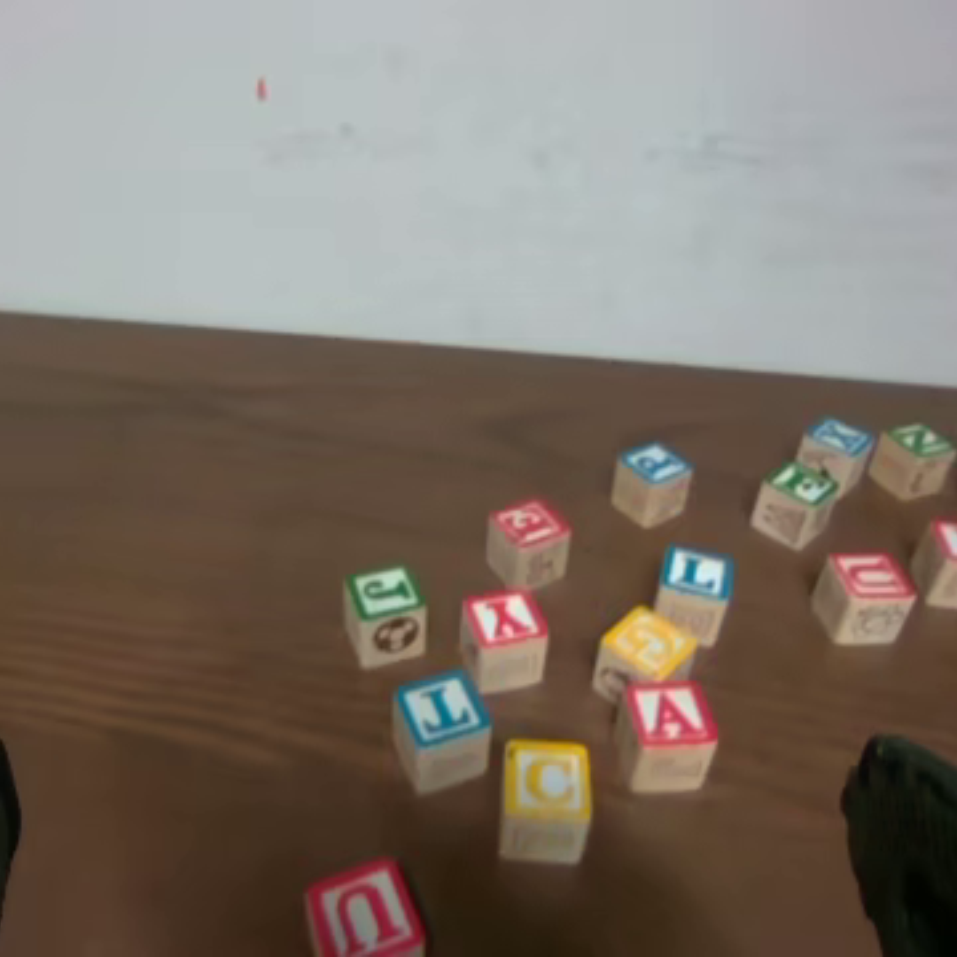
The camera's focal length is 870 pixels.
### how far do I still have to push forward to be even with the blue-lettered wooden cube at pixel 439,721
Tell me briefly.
Around 7.1 inches to go.

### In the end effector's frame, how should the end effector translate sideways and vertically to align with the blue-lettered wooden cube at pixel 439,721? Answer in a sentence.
It's 0.2 inches to the right and 6.0 inches down in the gripper's frame.

